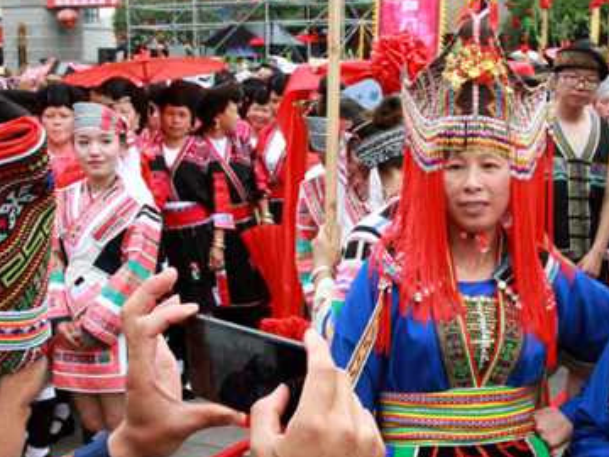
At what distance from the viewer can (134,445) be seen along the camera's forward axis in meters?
1.62

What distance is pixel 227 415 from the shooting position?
1.55m

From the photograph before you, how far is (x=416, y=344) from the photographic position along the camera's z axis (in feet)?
8.63

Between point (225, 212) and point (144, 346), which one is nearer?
point (144, 346)

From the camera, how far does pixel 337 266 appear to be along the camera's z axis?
3.59 m

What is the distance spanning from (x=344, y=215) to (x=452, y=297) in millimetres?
1990

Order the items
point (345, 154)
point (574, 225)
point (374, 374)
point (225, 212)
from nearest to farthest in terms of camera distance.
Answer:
point (374, 374), point (345, 154), point (574, 225), point (225, 212)

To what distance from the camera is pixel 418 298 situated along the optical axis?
8.74 feet

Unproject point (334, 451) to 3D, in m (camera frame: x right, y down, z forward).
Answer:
(0.03, 0.24, 1.15)

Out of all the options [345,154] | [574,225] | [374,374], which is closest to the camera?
[374,374]

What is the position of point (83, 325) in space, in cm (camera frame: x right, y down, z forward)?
(-98, 44, 476)

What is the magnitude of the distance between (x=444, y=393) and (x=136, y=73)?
28.2 feet

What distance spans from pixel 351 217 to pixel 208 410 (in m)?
3.10

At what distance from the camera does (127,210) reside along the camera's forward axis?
4.82 m

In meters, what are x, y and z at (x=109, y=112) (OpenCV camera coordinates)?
(-0.92, -0.54, 5.03)

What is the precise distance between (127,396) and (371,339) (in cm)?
113

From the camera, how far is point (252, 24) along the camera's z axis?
2976 centimetres

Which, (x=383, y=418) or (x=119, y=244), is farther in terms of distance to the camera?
(x=119, y=244)

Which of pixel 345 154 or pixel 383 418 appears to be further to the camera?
pixel 345 154

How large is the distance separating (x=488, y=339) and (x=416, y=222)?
36 cm

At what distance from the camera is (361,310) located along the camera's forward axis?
2720 millimetres

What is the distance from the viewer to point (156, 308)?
1636 mm

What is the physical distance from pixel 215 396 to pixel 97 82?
8.50m
